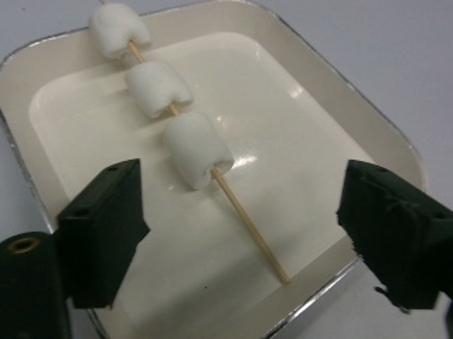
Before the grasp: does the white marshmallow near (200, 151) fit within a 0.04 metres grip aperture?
yes
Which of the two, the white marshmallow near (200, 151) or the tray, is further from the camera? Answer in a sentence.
Of the white marshmallow near (200, 151) and the tray, the more remote from the camera is the tray.
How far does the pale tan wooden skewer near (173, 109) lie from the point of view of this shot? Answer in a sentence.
The distance between the lens and the pale tan wooden skewer near (173, 109) is 0.132 metres.
